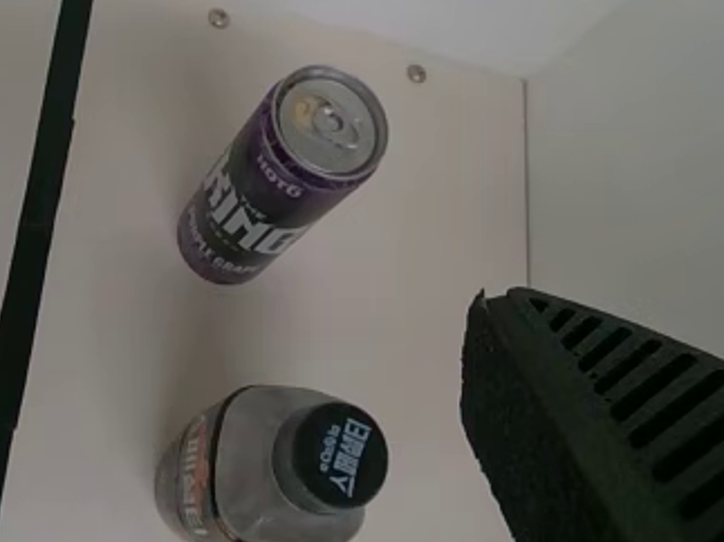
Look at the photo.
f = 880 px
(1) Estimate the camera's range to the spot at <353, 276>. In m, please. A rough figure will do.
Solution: About 0.54 m.
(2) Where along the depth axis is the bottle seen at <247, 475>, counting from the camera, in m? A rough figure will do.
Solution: Depth: 0.34 m.
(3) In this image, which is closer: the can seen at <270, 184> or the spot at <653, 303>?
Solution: Should be the can seen at <270, 184>.
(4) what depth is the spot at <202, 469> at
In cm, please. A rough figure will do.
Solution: The depth is 36 cm.
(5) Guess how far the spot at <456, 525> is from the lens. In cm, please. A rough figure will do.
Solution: The depth is 52 cm.
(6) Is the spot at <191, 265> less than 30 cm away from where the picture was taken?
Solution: no
